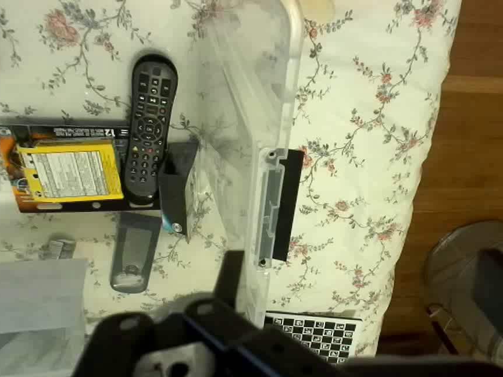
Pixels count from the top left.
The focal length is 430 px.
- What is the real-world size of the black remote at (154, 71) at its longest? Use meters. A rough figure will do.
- approximately 0.20m
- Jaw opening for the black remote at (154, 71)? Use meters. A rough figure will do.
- approximately 0.04m
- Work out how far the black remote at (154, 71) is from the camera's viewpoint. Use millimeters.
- approximately 504mm
